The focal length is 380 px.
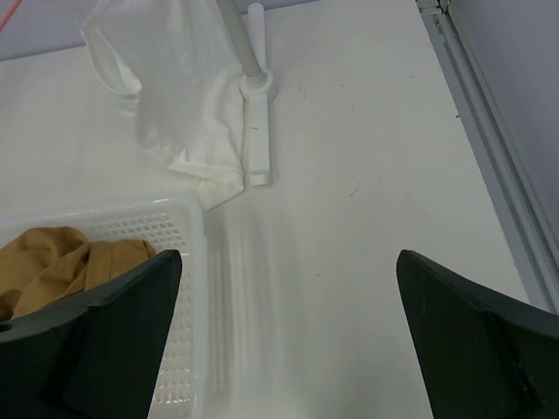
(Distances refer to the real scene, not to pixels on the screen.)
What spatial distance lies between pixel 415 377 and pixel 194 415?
0.24 meters

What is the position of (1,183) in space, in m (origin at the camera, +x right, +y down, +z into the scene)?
(-0.447, -0.042, 0.622)

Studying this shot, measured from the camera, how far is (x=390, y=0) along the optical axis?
67.1 centimetres

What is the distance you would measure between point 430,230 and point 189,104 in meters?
0.38

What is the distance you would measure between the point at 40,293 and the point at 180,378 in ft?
0.59

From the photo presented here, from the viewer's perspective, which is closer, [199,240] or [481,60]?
[199,240]

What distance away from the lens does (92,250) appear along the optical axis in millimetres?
437

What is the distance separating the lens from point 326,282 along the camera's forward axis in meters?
0.47

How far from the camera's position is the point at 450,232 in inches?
18.83

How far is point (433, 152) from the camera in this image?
1.740 ft

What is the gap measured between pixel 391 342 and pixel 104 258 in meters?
0.34

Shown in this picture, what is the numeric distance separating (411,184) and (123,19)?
1.322 feet

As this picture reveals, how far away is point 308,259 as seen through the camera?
491 millimetres

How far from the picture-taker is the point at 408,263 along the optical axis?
136 mm

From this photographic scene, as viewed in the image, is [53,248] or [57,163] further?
[57,163]

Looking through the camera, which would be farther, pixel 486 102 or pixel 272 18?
pixel 272 18

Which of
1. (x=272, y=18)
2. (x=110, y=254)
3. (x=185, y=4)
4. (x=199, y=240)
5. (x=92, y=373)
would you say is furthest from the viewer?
(x=272, y=18)

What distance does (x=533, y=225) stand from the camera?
0.48 m

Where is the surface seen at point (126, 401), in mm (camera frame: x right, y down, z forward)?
(-41, 52, 103)

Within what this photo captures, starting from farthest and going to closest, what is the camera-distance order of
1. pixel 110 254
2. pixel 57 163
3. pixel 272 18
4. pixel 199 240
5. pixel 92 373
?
pixel 272 18
pixel 57 163
pixel 110 254
pixel 199 240
pixel 92 373

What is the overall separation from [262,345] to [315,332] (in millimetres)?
65

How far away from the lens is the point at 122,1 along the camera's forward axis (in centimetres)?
41.6

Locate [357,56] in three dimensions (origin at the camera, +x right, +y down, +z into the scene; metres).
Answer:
(0.130, -0.253, 0.625)
